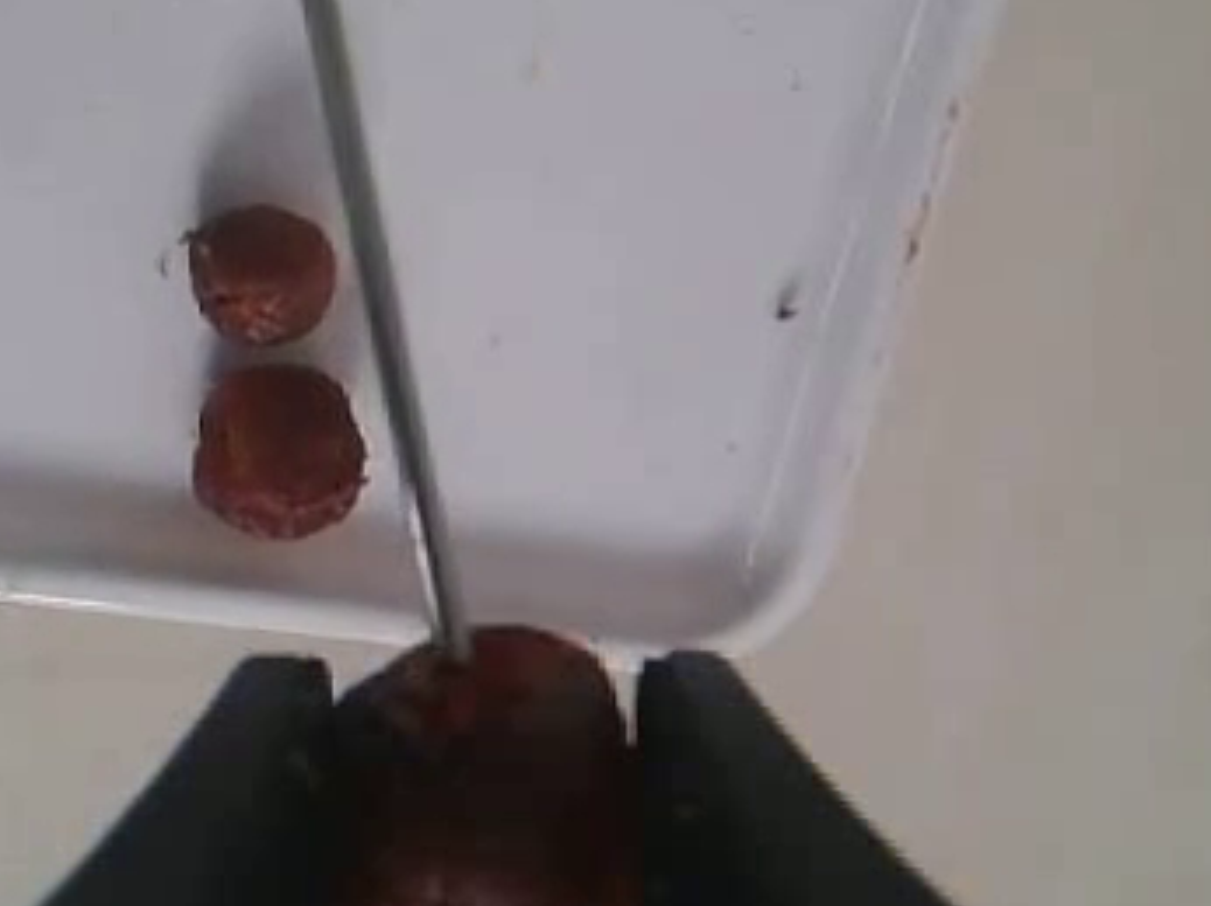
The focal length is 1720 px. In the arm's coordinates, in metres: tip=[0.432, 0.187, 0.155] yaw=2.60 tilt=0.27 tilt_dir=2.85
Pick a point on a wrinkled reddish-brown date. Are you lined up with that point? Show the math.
Wrinkled reddish-brown date: pixel (484, 837)
Where the gripper would land: (492, 788)
Offset right in the picture ~ -0.004 m
Offset up in the picture ~ 0.003 m
Picture right, in the arm's axes = (cos(yaw), sin(yaw)) = (cos(2.60), sin(2.60)) = (-0.857, 0.516)
Picture up, in the arm's axes = (-sin(yaw), cos(yaw)) = (-0.516, -0.857)
Move = offset right * picture right + offset up * picture up = -0.004 * (-0.857, 0.516) + 0.003 * (-0.516, -0.857) = (0.002, -0.005) m
New position = tip + move = (0.432, 0.187) + (0.002, -0.005) = (0.434, 0.182) m
Distance to move = sqrt(0.002**2 + (-0.005)**2) = 0.005 m
Lined up (within 0.02 m)? 0.005 < 0.02, so yes
